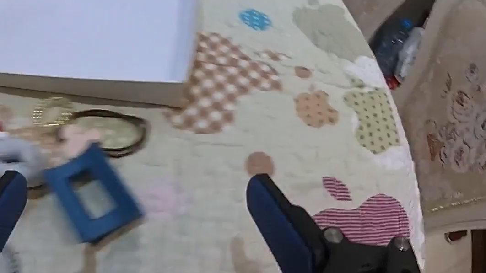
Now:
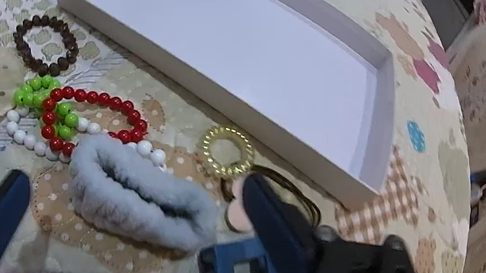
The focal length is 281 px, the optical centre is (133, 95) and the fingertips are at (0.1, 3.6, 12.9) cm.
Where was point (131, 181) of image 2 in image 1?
out of view
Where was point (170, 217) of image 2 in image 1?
[7, 163]
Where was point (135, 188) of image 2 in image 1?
out of view
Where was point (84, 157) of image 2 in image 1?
out of view
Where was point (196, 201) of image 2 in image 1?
[16, 147]
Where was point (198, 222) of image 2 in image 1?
[24, 159]
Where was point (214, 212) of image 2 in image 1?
[34, 149]
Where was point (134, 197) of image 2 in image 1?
out of view
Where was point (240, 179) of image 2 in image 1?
[69, 126]
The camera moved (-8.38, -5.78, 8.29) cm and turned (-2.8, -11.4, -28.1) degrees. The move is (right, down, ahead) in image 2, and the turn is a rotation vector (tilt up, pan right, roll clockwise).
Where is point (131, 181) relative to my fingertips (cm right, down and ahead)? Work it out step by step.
Same point in image 1: out of view, so can't triangulate
Depth by eye ≈ 13.0 cm
Right of the camera = (x − centre x) × depth ÷ focal length = (131 − 133) × 13.0 ÷ 281 = -0.1 cm
Down from the camera = (y − centre y) × depth ÷ focal length = (181 − 95) × 13.0 ÷ 281 = 4.0 cm
From the fingertips = (right, down, depth) − fingertips = (-0.1, 4.0, 13.0) − (0.1, 3.6, 12.9) = (-0.2, 0.4, 0.1) cm
Between the fingers? yes
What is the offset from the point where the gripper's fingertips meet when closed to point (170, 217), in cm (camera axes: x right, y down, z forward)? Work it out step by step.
Same point in image 1: (7, 163)
Lens distortion: too large to triangulate
Depth by eye ≈ 12.4 cm
Right of the camera ≈ 1.8 cm
Down from the camera ≈ 5.8 cm
From the fingertips = (right, down, depth) − fingertips = (1.8, 5.8, 12.4) − (0.1, 3.6, 12.9) = (1.7, 2.2, -0.5) cm
Between the fingers? no
